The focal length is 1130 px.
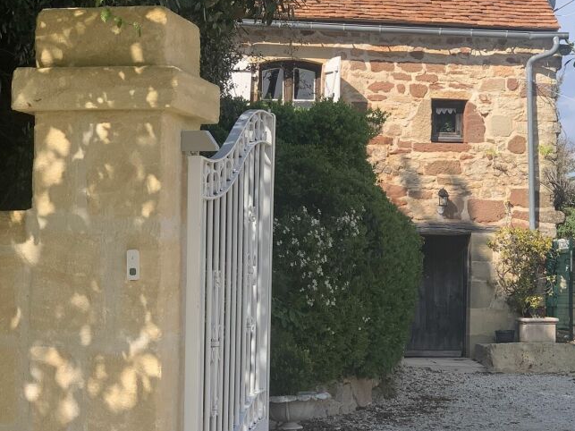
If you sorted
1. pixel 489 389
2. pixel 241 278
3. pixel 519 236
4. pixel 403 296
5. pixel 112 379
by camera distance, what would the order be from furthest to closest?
pixel 519 236, pixel 489 389, pixel 403 296, pixel 241 278, pixel 112 379

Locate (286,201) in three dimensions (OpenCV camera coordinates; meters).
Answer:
(-0.01, -0.13, 10.49)

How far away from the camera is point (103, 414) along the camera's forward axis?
3.68 m

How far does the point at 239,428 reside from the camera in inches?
177

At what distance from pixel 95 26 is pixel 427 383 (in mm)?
10971

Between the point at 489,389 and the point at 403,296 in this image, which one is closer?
the point at 403,296

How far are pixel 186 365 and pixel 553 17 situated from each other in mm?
14531

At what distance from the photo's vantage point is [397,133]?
17073mm

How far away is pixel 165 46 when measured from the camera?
368cm

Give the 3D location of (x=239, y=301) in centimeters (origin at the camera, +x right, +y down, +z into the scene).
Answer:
(-19, 34, 442)

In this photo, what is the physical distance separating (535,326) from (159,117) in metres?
13.3

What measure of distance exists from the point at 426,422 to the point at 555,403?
95.1 inches

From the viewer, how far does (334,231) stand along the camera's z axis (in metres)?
10.5

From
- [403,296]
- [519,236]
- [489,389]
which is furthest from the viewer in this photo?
[519,236]

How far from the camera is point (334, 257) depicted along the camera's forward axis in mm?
10356

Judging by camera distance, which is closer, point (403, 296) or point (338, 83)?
point (403, 296)

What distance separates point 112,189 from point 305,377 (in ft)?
21.2

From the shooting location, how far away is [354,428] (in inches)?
413

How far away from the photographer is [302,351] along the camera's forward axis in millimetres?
9883

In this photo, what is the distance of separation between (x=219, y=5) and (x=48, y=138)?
2805 mm

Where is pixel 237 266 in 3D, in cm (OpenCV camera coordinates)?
(-19, 20, 441)

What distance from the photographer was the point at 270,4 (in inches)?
274

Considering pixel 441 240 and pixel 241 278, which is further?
pixel 441 240
